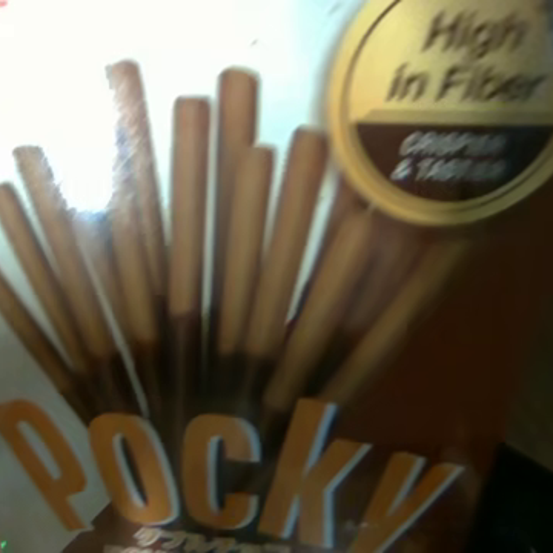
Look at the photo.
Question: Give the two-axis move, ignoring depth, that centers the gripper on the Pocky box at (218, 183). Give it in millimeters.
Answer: About 1mm right and 58mm up.

